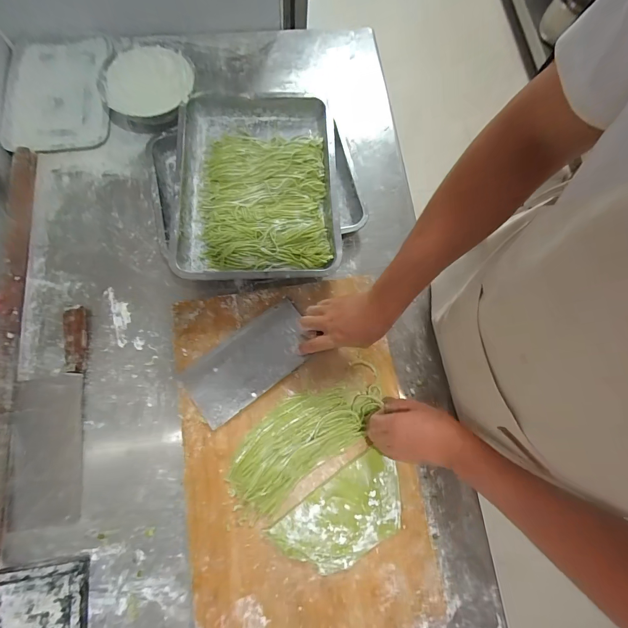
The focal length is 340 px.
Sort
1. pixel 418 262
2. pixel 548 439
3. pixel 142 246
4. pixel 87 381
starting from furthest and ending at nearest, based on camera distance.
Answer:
pixel 142 246
pixel 87 381
pixel 418 262
pixel 548 439

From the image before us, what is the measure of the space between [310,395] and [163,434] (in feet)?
0.855

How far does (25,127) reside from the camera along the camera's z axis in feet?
2.456

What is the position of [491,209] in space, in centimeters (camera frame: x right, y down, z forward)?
(20.2, -11.9, 38.4)

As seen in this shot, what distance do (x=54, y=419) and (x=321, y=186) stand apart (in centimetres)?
62.2

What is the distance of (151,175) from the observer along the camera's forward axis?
67.3cm

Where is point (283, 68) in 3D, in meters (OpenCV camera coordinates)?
(-0.077, -0.614, 0.841)

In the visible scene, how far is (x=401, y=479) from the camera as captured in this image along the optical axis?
549mm

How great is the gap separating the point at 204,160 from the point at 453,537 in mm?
819

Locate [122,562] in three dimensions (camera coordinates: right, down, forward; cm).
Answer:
(-30.3, 39.2, 53.2)

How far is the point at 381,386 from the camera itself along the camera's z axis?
593mm

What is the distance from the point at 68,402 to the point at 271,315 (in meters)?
0.379

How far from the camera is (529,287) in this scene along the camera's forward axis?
297 millimetres

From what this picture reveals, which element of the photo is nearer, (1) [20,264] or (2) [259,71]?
(1) [20,264]

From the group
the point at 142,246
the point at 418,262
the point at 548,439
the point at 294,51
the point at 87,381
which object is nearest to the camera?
the point at 548,439

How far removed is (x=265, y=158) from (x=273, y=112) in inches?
4.71

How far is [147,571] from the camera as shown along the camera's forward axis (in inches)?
20.90

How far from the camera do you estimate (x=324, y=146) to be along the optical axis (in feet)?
2.159

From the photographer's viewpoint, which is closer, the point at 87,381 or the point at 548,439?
the point at 548,439

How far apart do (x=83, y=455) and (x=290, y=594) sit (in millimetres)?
397

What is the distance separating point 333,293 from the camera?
629 millimetres

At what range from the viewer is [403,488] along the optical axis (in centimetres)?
54.8
